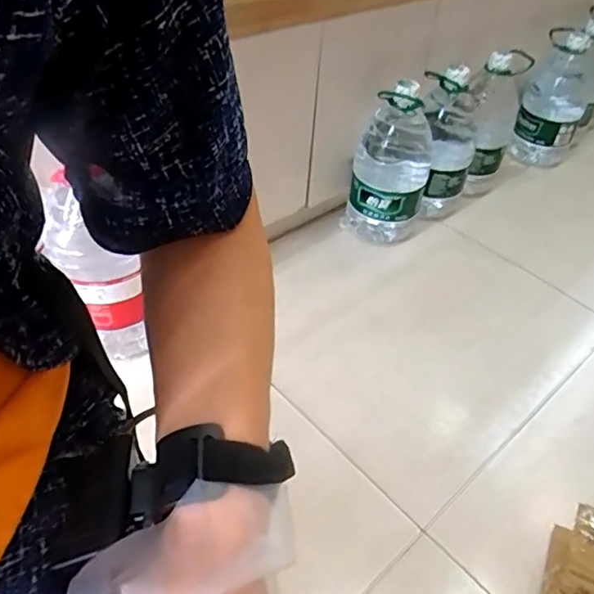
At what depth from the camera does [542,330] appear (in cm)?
102.7

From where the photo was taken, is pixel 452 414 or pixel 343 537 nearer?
pixel 343 537

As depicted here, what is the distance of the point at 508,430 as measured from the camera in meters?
0.86

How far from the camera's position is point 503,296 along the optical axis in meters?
1.12

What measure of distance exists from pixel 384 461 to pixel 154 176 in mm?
659

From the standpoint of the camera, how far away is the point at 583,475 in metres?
0.82

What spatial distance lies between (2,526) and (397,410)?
0.71 m

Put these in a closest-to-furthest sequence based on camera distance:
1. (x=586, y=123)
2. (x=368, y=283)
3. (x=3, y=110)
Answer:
(x=3, y=110) < (x=368, y=283) < (x=586, y=123)

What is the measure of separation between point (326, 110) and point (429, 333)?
1.713 feet

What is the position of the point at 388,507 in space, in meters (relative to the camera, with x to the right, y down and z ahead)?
(0.124, 0.285, 0.759)

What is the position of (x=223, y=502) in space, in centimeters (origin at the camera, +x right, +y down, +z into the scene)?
(-3.1, 8.7, 23.7)

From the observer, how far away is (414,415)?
0.89 m

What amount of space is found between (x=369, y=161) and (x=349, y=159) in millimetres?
64

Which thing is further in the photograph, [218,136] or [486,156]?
[486,156]

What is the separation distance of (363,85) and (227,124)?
2.949 ft

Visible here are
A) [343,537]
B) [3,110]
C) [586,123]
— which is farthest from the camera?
[586,123]

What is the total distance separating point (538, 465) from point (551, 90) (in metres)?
0.98

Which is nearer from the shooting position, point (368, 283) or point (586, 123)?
point (368, 283)

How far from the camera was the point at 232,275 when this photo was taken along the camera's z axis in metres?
0.30

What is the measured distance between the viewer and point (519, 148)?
4.683ft

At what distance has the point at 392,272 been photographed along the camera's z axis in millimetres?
1153

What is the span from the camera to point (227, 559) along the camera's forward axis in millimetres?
210

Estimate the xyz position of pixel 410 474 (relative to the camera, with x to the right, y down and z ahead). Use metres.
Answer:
(0.162, 0.253, 0.795)
